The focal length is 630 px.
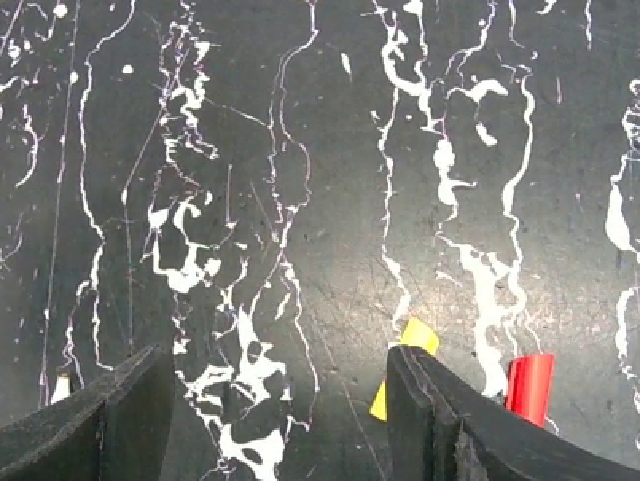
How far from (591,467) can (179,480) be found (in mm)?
216

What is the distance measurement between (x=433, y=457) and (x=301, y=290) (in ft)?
0.558

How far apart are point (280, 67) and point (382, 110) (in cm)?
5.1

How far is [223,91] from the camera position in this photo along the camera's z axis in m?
0.288

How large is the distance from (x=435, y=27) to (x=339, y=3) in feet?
0.146

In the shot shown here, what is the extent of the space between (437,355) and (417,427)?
5.76 inches

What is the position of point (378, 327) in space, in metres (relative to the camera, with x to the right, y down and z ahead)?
(0.024, 0.036, 0.258)

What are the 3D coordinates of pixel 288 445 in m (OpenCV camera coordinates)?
(-0.013, 0.084, 0.252)

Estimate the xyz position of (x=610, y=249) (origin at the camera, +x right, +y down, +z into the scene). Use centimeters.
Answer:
(11.7, 0.4, 25.3)

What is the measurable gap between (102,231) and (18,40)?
108 millimetres

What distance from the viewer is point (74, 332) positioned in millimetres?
273

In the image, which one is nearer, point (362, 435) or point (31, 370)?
point (362, 435)

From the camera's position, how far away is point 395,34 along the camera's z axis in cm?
28.4

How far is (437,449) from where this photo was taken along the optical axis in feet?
0.312

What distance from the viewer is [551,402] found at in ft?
0.799

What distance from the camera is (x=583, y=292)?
0.823 ft

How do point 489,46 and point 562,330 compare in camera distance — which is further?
point 489,46

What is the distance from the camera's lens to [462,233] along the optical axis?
26.2 centimetres

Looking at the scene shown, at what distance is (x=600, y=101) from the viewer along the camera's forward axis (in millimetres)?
266

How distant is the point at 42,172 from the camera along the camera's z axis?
0.291 metres
